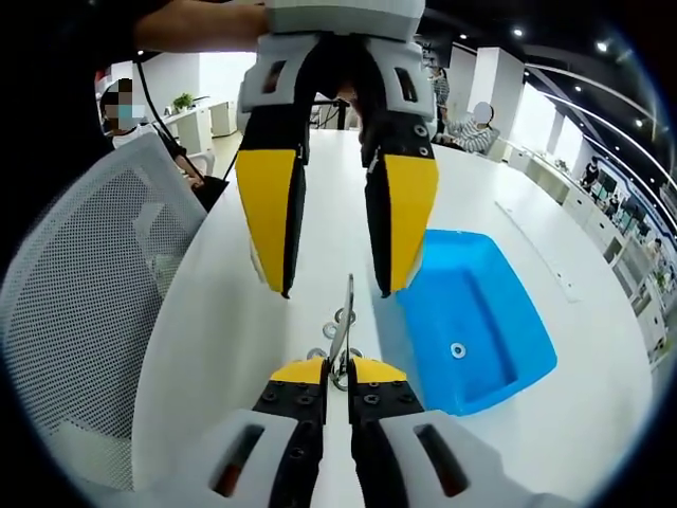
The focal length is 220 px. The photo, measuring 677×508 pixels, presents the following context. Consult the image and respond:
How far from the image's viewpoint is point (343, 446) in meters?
0.113

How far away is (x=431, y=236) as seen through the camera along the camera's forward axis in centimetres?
20.9

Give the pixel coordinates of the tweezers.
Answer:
[344, 343]

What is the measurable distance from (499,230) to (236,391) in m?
0.449

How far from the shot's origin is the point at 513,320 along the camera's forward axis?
0.545 feet

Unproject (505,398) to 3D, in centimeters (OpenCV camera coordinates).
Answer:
(10.7, 9.1, 9.3)

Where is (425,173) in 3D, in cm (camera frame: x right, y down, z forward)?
(3.1, -3.1, 7.3)

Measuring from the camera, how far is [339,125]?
92.5 centimetres

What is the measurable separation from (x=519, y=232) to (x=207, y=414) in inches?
21.31

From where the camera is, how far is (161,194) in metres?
0.218

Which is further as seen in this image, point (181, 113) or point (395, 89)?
point (181, 113)

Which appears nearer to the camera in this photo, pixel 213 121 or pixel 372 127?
pixel 372 127

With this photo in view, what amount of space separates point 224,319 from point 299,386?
0.439 ft

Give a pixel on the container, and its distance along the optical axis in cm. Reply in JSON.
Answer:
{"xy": [497, 307], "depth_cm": 19.1}

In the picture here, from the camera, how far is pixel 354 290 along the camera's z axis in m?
0.215

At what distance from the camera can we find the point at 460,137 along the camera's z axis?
69.82 inches

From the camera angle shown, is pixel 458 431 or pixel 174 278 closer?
pixel 458 431

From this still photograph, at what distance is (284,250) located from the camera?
68 millimetres

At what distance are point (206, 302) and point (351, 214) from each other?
217 millimetres
